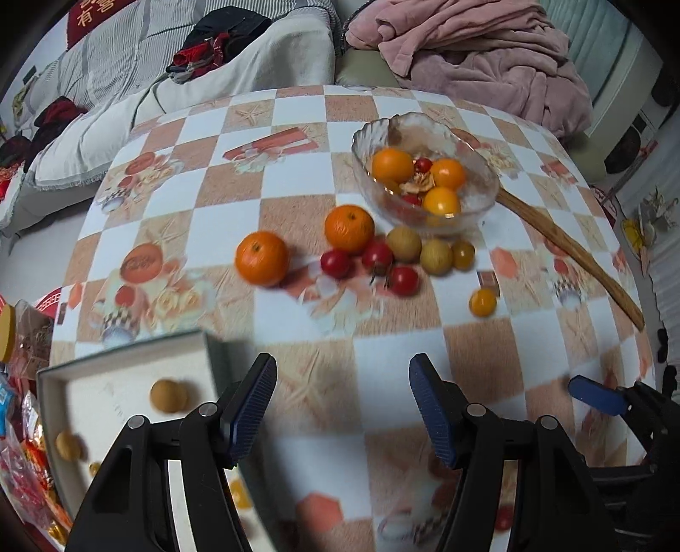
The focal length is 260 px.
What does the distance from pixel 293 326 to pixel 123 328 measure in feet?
0.499

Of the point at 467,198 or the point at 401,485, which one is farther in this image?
the point at 467,198

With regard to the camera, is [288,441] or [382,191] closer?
[288,441]

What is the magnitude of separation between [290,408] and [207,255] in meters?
0.135

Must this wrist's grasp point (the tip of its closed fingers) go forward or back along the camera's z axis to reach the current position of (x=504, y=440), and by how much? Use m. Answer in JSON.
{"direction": "back", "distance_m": 0.074}

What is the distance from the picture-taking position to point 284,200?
21.7 centimetres

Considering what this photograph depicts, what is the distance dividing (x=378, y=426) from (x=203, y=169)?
28.9 centimetres

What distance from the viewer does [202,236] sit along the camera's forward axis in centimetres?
19.9

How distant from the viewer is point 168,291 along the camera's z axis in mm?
178

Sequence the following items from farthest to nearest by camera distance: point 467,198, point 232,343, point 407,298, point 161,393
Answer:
point 467,198 → point 407,298 → point 232,343 → point 161,393

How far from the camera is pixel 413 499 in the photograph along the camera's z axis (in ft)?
0.426

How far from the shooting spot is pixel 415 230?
191 mm

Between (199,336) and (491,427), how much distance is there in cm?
15.4

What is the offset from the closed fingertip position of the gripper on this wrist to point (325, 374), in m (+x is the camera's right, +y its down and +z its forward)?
(-0.011, 0.020, 0.033)

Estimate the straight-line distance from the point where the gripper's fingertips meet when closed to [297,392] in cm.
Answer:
5.0

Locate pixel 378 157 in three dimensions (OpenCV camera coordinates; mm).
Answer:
(31, -115, 204)

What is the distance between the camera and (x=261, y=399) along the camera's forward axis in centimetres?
9.3

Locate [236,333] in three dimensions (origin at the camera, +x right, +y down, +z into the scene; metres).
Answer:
(-0.074, 0.030, 0.170)

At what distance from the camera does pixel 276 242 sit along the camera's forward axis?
0.166m

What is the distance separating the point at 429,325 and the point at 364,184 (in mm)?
113

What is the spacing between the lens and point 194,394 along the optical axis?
14.7 centimetres

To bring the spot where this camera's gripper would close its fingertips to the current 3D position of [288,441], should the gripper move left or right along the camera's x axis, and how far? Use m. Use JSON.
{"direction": "left", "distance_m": 0.034}

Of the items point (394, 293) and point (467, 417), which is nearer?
point (467, 417)

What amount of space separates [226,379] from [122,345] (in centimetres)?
7.9

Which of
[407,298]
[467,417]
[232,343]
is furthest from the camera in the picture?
[407,298]

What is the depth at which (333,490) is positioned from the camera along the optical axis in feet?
0.434

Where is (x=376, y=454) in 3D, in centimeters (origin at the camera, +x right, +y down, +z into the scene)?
(2.2, 10.5, 14.4)
